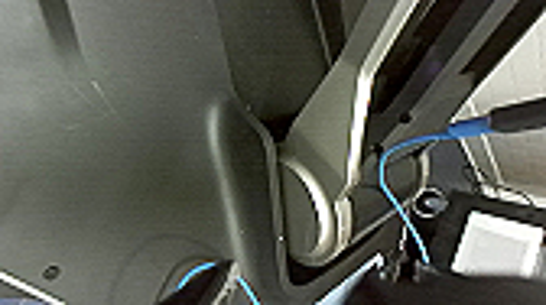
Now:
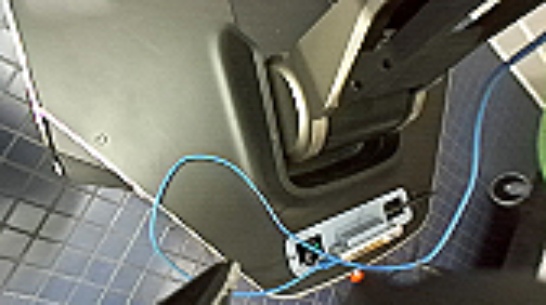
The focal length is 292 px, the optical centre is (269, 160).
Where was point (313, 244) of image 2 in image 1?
out of view
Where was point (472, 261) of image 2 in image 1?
hidden
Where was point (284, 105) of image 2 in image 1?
[299, 212]
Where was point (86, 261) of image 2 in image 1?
out of view
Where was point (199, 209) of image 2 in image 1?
out of view
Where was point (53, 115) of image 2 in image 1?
out of view
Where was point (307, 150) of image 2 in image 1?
[321, 263]
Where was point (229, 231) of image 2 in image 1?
out of view
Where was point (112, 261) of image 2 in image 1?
out of view
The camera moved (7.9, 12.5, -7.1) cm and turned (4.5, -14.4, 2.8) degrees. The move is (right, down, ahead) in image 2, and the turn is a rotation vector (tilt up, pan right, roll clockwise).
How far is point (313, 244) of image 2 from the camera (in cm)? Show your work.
Match in image 1: out of view, so can't triangulate
Estimated depth ~ 38.6 cm
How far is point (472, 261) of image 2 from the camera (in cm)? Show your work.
Match in image 1: hidden, so can't triangulate
Estimated depth ~ 111.3 cm
